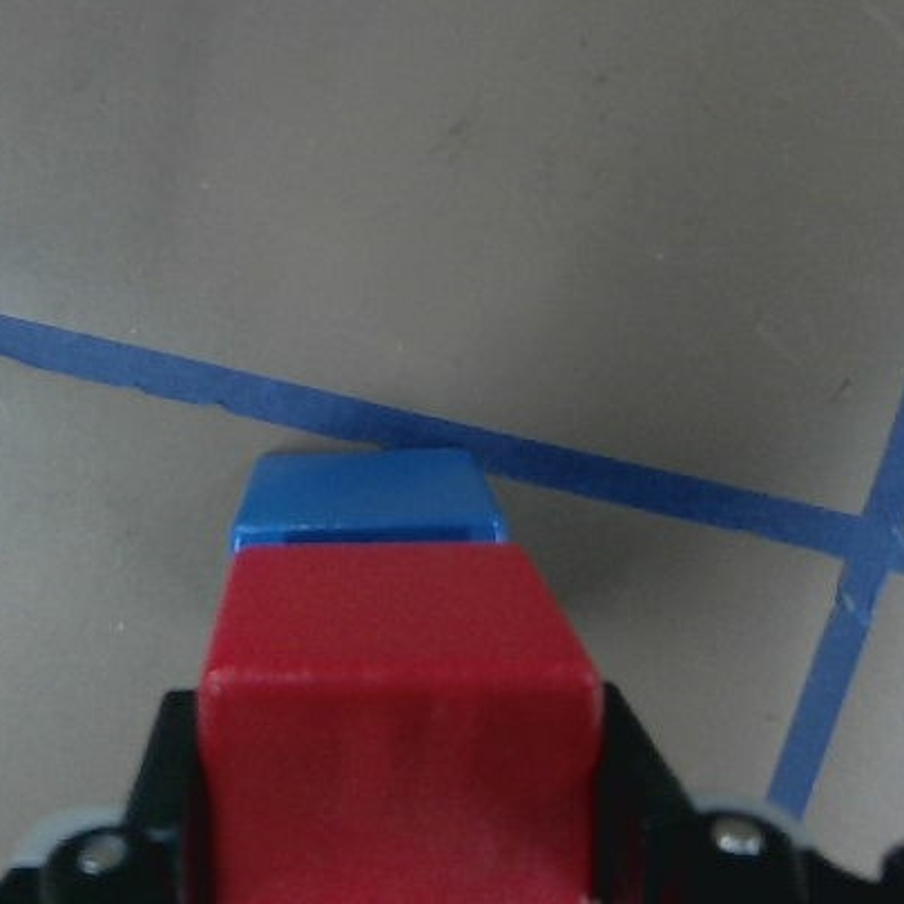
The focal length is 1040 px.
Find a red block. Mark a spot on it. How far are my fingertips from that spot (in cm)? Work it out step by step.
Where the fingertips would meet: pixel (386, 742), depth ~ 16.0 cm
Red block: pixel (402, 697), depth ~ 13.4 cm
Forward = object depth - fingertip depth = 13.4 - 16.0 = -2.6 cm
Right of the fingertips ~ 0.0 cm
Down from the fingertips ~ -1.5 cm
Total distance = sqrt(forward**2 + right**2 + down**2) = sqrt((-2.6)**2 + 0.0**2 + (-1.5)**2) = 3.0 cm
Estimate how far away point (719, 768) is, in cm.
24.2
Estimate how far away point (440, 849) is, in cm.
13.8
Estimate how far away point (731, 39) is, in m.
0.213
